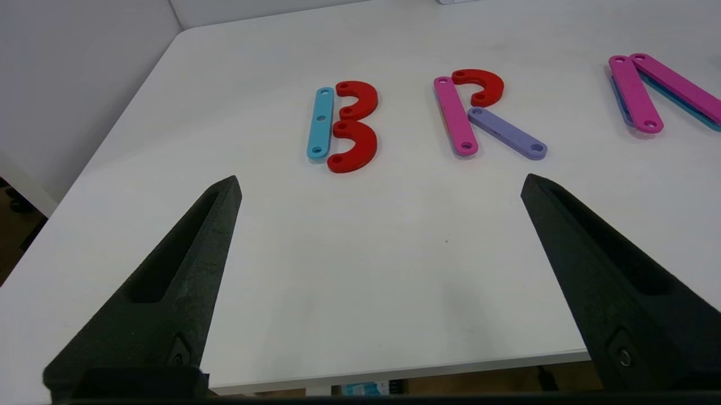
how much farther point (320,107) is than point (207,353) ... 15.0 cm
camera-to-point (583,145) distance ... 30.2 cm
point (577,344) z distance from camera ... 20.0 cm
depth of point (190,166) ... 36.1 cm
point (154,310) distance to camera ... 7.3 cm
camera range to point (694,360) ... 6.3 cm
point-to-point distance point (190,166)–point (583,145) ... 36.1 cm
